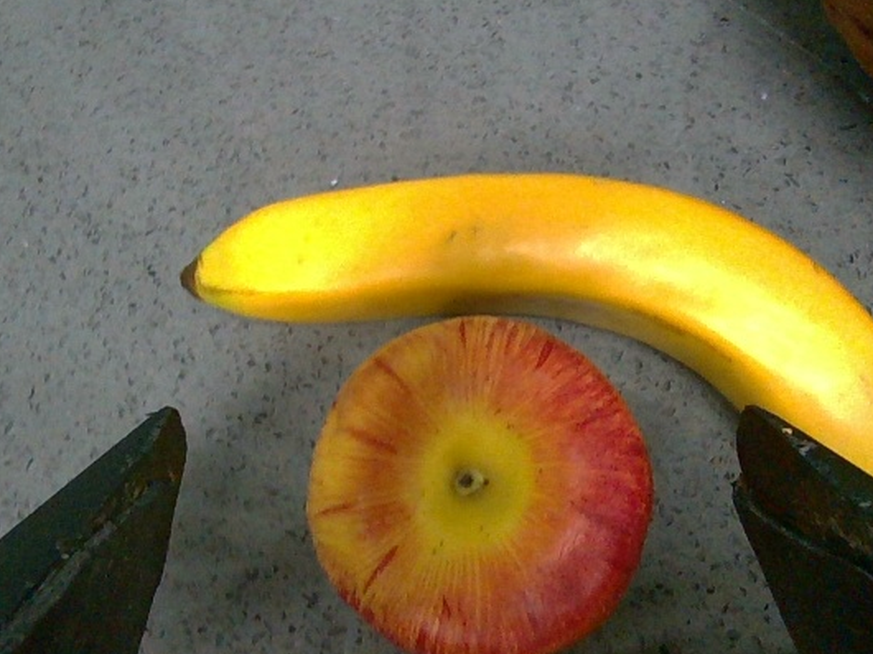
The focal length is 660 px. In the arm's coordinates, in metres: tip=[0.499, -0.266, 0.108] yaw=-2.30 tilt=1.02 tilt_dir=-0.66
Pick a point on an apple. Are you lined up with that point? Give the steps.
Apple: at (481, 493)
Going straight down, the gripper lands at: (448, 442)
Offset right in the image ≈ 0.005 m
Offset up in the image ≈ -0.009 m
Image right, in the arm's axes = (cos(yaw), sin(yaw)) = (cos(-2.30), sin(-2.30)) = (-0.666, -0.746)
Image up, in the arm's axes = (-sin(yaw), cos(yaw)) = (0.746, -0.666)
Move = offset right × image right + offset up × image up = 0.005 × (-0.666, -0.746) + (-0.009) × (0.746, -0.666) = (-0.010, 0.002) m
Target = tip + move = (0.499, -0.266) + (-0.010, 0.002) = (0.489, -0.264) m
Distance to move = √((-0.010)² + 0.002²) = 0.010 m
Lined up (within 0.02 m)? 0.010 < 0.02, so yes
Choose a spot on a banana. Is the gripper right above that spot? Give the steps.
Banana: at (555, 262)
Going straight down, the gripper lands at: (448, 442)
Offset right in the image ≈ 0.027 m
Offset up in the image ≈ 0.049 m
Image right, in the arm's axes = (cos(yaw), sin(yaw)) = (cos(-2.30), sin(-2.30)) = (-0.666, -0.746)
Image up, in the arm's axes = (-sin(yaw), cos(yaw)) = (0.746, -0.666)
Move = offset right × image right + offset up × image up = 0.027 × (-0.666, -0.746) + 0.049 × (0.746, -0.666) = (0.019, -0.053) m
Target = tip + move = (0.499, -0.266) + (0.019, -0.053) = (0.518, -0.319) m
Distance to move = √(0.019² + (-0.053)²) = 0.056 m
Lined up (within 0.02 m)? 0.056 ≥ 0.02, so no
